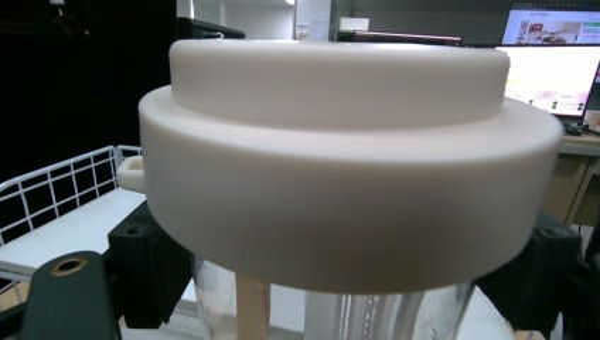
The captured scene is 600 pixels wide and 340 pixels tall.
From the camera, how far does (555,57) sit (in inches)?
61.76

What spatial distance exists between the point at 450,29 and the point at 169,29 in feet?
11.662

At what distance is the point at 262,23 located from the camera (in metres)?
3.675

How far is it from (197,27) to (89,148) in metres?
0.702

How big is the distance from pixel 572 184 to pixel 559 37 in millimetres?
3104

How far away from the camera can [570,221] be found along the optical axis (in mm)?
1526

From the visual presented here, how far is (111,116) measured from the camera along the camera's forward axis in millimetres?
1283

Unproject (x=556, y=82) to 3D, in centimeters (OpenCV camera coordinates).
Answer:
(134.6, -45.4, 159.6)

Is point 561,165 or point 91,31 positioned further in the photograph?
point 561,165

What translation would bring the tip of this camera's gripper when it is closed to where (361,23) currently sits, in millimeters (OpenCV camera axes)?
(753, -1801, 3649)

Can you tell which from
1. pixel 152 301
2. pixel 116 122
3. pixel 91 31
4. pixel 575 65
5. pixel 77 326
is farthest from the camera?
pixel 575 65

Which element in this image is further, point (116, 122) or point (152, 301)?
point (116, 122)

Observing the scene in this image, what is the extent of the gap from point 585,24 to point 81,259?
4.989 m

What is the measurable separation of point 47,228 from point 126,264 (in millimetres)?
296

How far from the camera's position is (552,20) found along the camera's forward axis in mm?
3483

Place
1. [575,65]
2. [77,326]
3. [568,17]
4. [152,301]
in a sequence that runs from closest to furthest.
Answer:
[77,326], [152,301], [575,65], [568,17]

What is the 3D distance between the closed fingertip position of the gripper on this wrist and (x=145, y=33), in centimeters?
137.4

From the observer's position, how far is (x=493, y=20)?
11.679 feet

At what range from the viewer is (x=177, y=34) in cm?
123.4

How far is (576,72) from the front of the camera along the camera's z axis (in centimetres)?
154.6

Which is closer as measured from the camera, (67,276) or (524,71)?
(67,276)

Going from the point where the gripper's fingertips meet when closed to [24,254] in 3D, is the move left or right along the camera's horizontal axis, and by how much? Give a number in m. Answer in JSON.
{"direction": "left", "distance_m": 0.233}

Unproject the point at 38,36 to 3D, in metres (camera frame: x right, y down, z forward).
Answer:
(-0.911, -0.467, 1.069)

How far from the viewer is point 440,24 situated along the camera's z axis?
3.644 m

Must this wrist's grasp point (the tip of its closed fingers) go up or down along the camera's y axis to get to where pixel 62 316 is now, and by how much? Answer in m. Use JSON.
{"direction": "down", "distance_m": 0.018}

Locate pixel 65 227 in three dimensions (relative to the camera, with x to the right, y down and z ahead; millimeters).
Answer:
(-223, 55, 291)

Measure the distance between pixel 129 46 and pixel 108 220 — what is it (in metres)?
1.182
